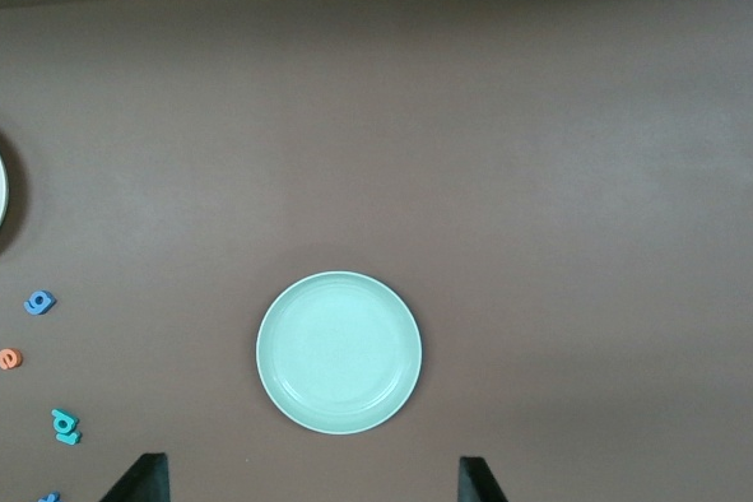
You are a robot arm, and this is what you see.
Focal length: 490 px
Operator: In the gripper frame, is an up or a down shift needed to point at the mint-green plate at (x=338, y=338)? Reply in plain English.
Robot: In gripper coordinates, pointing straight at the mint-green plate at (x=338, y=338) requires the gripper to move down.
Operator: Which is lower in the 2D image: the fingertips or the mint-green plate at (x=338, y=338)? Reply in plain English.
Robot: The fingertips are lower in the 2D image.
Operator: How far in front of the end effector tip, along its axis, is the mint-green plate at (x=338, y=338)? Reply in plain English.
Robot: Along the gripper's pointing direction, the mint-green plate at (x=338, y=338) lies ahead of the fingertips by 0.444 m.
